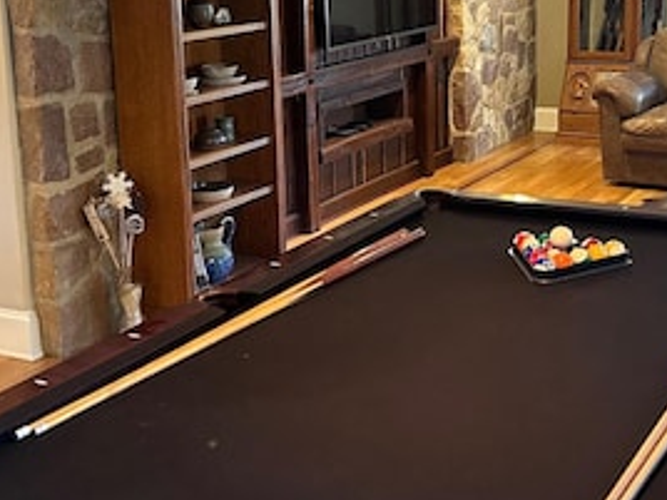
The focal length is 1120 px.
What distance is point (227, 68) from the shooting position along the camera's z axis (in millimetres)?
4779

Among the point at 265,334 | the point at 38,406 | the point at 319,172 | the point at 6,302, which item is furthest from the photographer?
the point at 319,172

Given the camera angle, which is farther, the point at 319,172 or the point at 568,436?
the point at 319,172

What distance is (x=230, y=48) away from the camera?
4.99m

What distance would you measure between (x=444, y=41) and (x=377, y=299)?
15.5 ft

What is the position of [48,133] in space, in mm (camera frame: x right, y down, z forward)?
(-1047, -434, 4123)

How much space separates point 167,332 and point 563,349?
2.70 ft

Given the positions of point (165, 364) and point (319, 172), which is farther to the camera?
point (319, 172)

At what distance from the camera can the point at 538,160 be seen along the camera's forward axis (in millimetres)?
7563

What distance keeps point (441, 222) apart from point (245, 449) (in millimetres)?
1573

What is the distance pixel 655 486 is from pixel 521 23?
6.83 m

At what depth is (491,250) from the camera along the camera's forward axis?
3.03m

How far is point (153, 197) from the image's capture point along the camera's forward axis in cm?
440

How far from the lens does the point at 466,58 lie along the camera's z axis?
23.9ft

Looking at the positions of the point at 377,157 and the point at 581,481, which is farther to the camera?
the point at 377,157

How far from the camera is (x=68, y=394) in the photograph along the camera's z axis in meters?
2.10

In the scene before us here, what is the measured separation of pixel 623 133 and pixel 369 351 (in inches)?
185

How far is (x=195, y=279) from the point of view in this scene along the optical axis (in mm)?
4503

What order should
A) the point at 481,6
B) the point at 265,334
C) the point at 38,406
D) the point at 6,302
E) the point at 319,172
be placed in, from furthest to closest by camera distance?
the point at 481,6 → the point at 319,172 → the point at 6,302 → the point at 265,334 → the point at 38,406

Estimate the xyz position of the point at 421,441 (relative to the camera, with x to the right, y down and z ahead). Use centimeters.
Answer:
(15, 32, 189)

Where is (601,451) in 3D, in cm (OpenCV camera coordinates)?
(43, 32, 183)

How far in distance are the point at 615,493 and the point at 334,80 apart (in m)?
4.55

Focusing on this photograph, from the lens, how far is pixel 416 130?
705 centimetres
